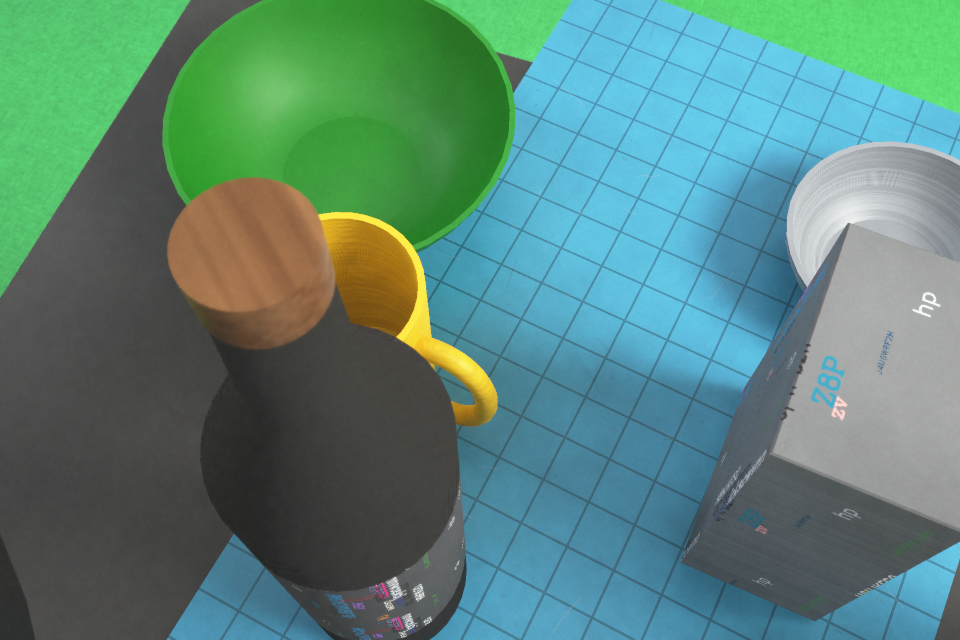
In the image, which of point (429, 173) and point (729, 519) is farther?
point (429, 173)

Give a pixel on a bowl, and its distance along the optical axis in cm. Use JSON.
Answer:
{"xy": [347, 110], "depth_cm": 57.2}

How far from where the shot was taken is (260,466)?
0.256 m

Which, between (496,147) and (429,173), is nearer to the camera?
(496,147)

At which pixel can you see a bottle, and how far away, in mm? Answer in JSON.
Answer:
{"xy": [320, 423], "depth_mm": 242}

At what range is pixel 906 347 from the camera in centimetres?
33.5

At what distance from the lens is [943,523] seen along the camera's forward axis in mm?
309

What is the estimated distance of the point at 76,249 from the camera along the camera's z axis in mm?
540

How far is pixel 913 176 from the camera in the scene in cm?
53.2

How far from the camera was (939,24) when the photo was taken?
1501 mm

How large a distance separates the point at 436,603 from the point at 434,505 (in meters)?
0.122

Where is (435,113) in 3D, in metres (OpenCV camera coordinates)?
(-0.025, -0.116, 0.562)

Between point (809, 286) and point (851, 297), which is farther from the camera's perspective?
point (809, 286)

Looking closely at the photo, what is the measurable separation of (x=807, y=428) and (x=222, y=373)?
0.301 m

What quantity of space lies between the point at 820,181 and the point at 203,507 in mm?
354

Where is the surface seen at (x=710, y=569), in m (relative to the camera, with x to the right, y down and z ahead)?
(0.105, 0.113, 0.453)

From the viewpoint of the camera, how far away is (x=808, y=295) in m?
0.386

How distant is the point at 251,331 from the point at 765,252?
398 mm

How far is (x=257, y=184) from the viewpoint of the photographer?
0.198 metres
